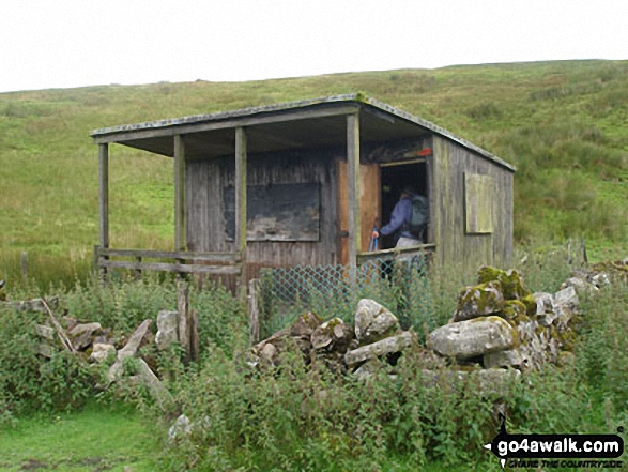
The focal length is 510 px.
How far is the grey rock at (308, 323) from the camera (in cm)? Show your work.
Opposite edges: (315, 312), (292, 336)
Real span ≈ 34.2 cm
Span in pixels = √((315 - 292)² + (336 - 312)²) = 33 px
Distance from the camera = focal length · real span / span in pixels = 510 · 34.2 / 33 = 528.5 cm
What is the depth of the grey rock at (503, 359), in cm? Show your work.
Opposite edges: (482, 358), (523, 358)
Real span ≈ 35.0 cm
Span in pixels = 523 - 482 = 41 px
Distance from the camera = focal length · real span / span in pixels = 510 · 35.0 / 41 = 435.4 cm
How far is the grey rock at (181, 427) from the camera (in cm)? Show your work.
Opposite edges: (167, 434), (191, 424)
Real span ≈ 20.8 cm
Span in pixels = √((191 - 167)² + (434 - 424)²) = 26 px
Distance from the camera = focal length · real span / span in pixels = 510 · 20.8 / 26 = 408.0 cm
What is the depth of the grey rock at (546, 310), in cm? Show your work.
Opposite edges: (543, 292), (547, 325)
Real span ≈ 37.7 cm
Span in pixels = √((547 - 543)² + (325 - 292)²) = 33 px
Distance from the camera = focal length · real span / span in pixels = 510 · 37.7 / 33 = 582.6 cm
